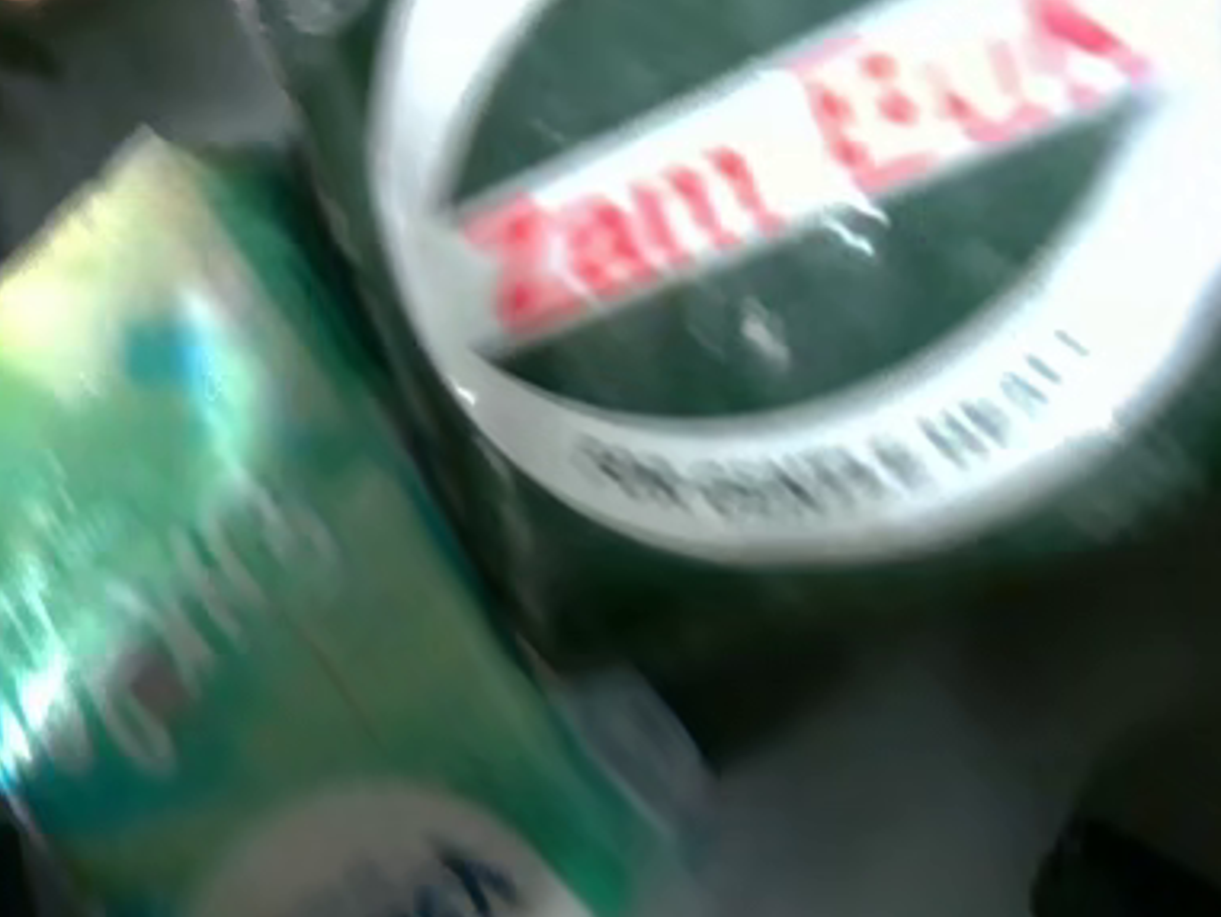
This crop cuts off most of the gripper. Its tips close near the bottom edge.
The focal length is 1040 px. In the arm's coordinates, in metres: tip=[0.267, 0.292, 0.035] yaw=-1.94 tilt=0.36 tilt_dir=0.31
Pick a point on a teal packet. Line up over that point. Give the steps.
Teal packet: at (120, 517)
Where the gripper would land: (511, 882)
Error right in the image ≈ -0.030 m
Error up in the image ≈ 0.035 m
Image right, in the arm's axes = (cos(yaw), sin(yaw)) = (cos(-1.94), sin(-1.94)) = (-0.361, -0.933)
Image up, in the arm's axes = (-sin(yaw), cos(yaw)) = (0.933, -0.361)
Move = error right × image right + error up × image up = -0.030 × (-0.361, -0.933) + 0.035 × (0.933, -0.361) = (0.043, 0.015) m
New position = tip + move = (0.267, 0.292) + (0.043, 0.015) = (0.310, 0.307) m
Distance to move = √(0.043² + 0.015²) = 0.046 m
Lined up before moving (within 0.02 m)? 0.046 ≥ 0.02, so no
